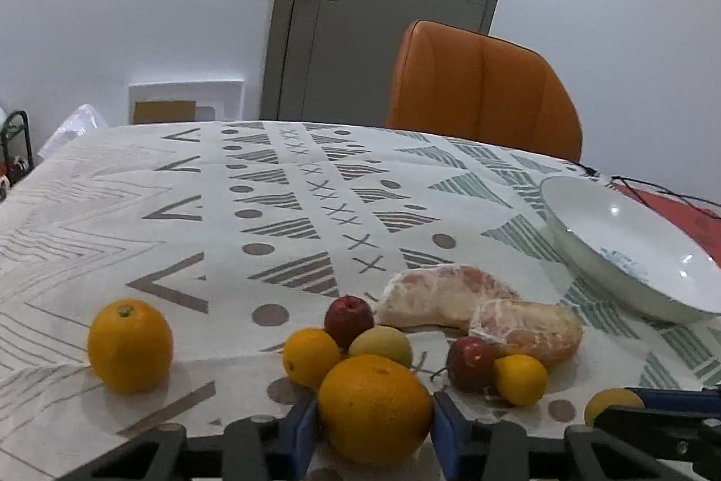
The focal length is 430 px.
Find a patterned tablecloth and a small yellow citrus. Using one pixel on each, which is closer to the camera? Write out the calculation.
Patterned tablecloth: pixel (268, 193), depth ≈ 30.2 cm
Small yellow citrus: pixel (520, 379), depth ≈ 18.6 cm
Compare the depths: 18.6 < 30.2
Closer to the camera: small yellow citrus
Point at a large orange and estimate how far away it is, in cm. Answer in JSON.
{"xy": [375, 408], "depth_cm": 13.5}
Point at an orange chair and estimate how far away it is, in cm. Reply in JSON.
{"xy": [482, 85], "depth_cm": 76.8}
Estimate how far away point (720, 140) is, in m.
0.707
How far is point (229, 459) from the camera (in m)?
0.081
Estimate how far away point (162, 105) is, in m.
1.320
